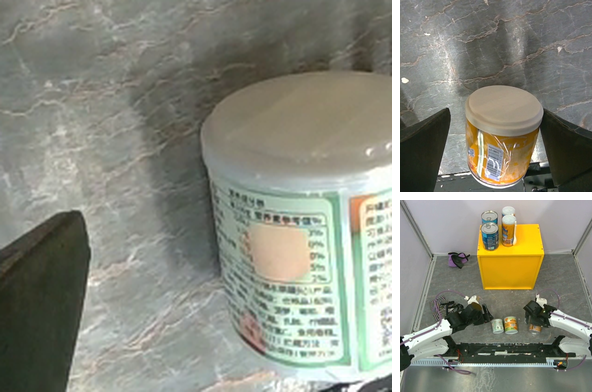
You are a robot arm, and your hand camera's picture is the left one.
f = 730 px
Point (65, 283) and the pale-green can at (322, 229): which of them is farther from the lens? the pale-green can at (322, 229)
Compare point (388, 119) with point (222, 291): which one is closer to the camera? point (388, 119)
Tell me if point (353, 86) is nearer to the camera than 41 centimetres. Return a boolean. true
i need the depth for point (259, 303)
Use centimeters. 20.3 centimetres
At what distance from the camera does point (108, 28) appear (centimeters)? 20.2 centimetres
Tell me how far into the scene point (326, 313) sits, measured from the camera. Use centimeters. 19.5 centimetres
